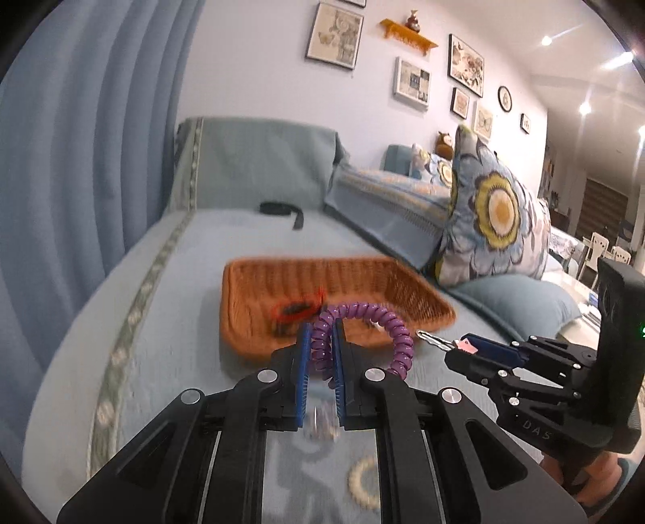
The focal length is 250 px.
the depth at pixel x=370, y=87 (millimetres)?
1202 millimetres

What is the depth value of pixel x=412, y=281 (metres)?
0.380 metres

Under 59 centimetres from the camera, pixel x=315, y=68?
no

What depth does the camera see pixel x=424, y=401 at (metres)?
0.068 metres

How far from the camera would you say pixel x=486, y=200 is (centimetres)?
44.7 centimetres

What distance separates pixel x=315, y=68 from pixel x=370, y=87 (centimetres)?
36.1 centimetres

